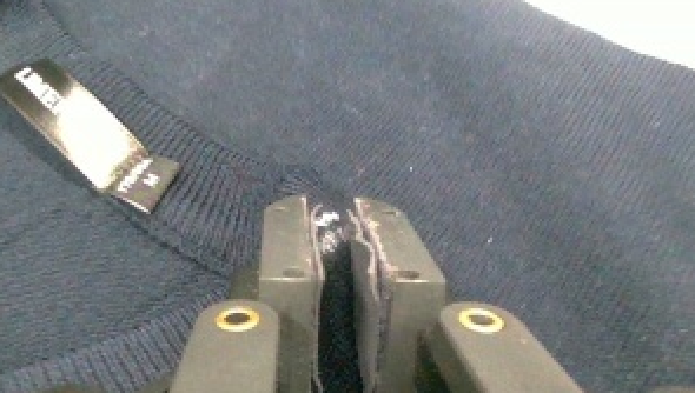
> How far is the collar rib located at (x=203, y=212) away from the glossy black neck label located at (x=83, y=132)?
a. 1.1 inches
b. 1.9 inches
b. 1.9 inches
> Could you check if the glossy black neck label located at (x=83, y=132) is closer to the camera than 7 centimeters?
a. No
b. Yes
a. No
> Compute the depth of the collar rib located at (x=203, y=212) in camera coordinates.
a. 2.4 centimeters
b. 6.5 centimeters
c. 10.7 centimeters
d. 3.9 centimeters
c. 10.7 centimeters
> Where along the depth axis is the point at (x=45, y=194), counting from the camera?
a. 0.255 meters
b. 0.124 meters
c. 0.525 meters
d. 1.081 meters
b. 0.124 meters
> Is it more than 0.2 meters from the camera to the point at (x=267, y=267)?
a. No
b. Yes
a. No
